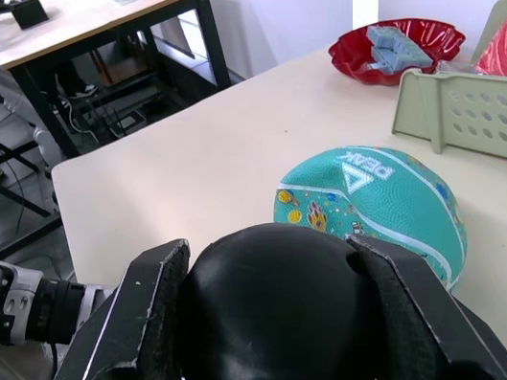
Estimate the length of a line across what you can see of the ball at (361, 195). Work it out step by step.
Actual size ≈ 15.8 cm
Opposite edges: (294, 169), (466, 236)
Size in the image = √((466 - 294)² + (236 - 169)²) = 185 px
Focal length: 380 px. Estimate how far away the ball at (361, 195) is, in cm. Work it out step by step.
Distance = focal length · actual size / size in the image = 380 · 15.8 / 185 = 32.5 cm
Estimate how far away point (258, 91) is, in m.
0.777
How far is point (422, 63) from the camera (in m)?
0.611
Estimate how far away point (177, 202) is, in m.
0.590
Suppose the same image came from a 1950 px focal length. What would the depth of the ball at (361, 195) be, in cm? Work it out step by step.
Distance = focal length · actual size / size in the image = 1950 · 15.8 / 185 = 166.5 cm
